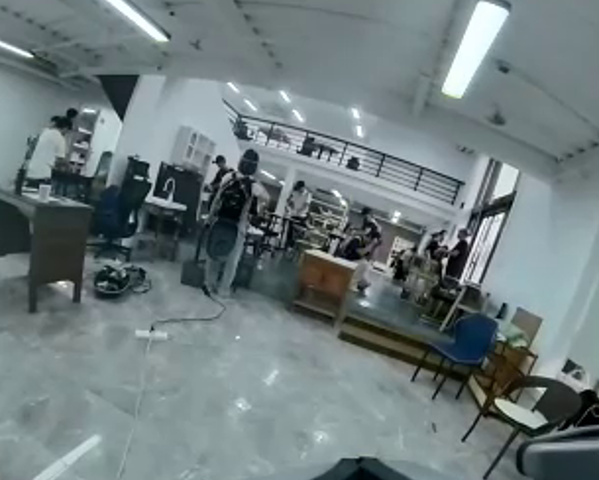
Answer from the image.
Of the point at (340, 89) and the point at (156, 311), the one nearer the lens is the point at (156, 311).
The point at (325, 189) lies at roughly 5.18 m from the camera.
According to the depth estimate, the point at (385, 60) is 2.84 m from the camera.
